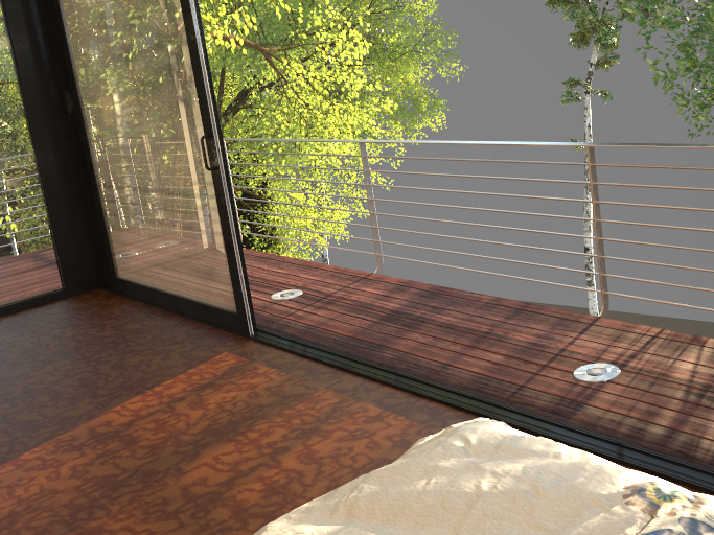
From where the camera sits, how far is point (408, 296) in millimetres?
4791

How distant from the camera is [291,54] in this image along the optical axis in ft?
42.1

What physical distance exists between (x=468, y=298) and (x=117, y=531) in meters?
2.20

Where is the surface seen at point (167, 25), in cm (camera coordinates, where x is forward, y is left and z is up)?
(439, 89, 114)

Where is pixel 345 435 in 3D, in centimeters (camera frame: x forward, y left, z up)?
(330, 4, -59)

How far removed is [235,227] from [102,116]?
4.36 feet

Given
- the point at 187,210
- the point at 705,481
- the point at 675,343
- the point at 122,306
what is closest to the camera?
the point at 705,481

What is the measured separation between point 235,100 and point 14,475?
14.3m

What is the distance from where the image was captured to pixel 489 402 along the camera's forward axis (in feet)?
10.9

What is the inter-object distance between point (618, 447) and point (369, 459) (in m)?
0.81

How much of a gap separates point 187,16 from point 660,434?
273 centimetres

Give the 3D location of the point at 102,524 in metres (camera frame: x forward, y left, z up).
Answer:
(2.97, 0.77, -0.78)

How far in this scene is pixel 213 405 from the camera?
12.4ft

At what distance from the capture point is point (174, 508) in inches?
118

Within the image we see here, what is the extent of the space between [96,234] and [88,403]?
2.13 meters

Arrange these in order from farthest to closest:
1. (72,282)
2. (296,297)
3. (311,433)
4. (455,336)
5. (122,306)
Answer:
(72,282)
(122,306)
(296,297)
(455,336)
(311,433)

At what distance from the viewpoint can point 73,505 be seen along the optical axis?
3.13 metres

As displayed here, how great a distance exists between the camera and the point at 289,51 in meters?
12.8

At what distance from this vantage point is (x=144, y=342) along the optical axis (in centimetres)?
476

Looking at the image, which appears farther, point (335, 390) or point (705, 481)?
point (335, 390)

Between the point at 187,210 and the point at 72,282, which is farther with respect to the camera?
the point at 72,282

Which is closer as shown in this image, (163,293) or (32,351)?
(32,351)

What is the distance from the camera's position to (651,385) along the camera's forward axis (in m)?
3.24
